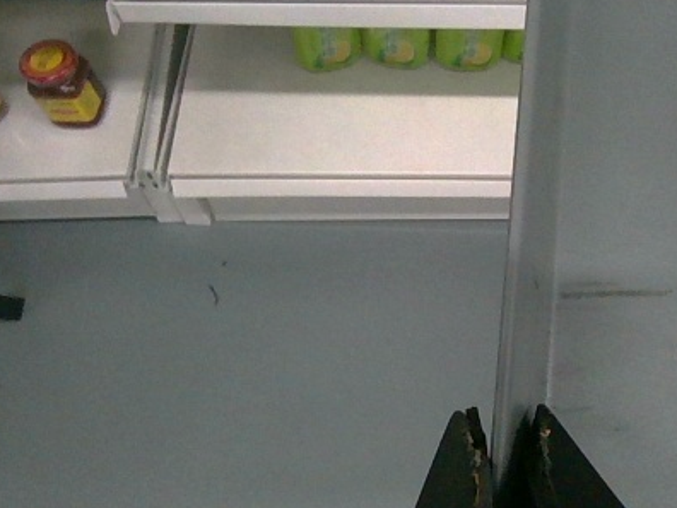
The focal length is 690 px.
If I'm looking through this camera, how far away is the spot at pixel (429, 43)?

97.8 centimetres

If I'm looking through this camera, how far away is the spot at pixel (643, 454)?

9.7 centimetres

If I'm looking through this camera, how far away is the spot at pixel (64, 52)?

93.5 centimetres

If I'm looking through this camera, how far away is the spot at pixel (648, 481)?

9.6 centimetres

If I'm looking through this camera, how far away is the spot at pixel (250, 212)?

108.8 centimetres

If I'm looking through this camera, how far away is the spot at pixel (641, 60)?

11.3 centimetres

